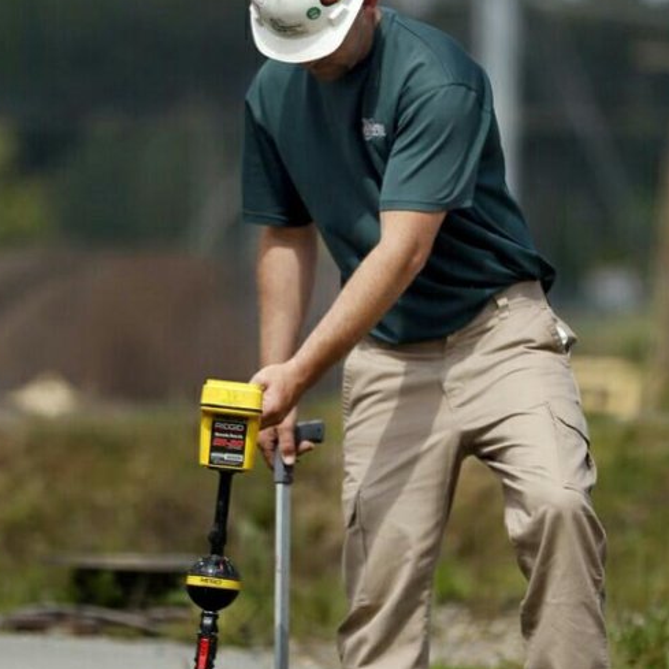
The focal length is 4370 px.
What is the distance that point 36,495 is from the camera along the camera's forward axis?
25.1 metres

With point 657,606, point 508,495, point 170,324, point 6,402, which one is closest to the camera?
point 508,495

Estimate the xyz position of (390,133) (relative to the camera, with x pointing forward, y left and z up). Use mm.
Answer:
(10816, -139, 498)

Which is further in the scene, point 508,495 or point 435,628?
point 435,628

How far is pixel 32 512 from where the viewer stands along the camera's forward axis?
2484 cm

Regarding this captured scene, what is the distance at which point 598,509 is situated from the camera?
23.1m

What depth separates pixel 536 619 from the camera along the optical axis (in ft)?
34.8

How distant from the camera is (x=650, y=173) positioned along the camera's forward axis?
7784 centimetres

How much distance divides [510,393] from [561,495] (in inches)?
22.3

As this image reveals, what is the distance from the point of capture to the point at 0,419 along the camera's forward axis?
27.8 metres

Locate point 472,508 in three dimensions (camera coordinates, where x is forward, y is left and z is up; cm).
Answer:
(2361, -75, -94)

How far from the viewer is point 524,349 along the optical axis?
436 inches

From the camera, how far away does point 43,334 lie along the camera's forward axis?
49920mm

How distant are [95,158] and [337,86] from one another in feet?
157

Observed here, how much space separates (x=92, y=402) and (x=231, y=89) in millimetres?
20629

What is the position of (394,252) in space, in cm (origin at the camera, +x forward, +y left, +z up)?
(1035, -14, 19)

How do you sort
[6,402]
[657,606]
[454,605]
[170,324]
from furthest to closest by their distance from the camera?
[170,324] > [6,402] > [454,605] > [657,606]

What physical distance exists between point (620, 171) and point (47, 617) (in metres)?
56.2

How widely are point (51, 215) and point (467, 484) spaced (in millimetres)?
38333

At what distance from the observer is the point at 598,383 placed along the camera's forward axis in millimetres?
45311

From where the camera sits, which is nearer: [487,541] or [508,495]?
[508,495]

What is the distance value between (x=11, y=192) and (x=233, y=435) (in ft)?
217

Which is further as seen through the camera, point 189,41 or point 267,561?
point 189,41
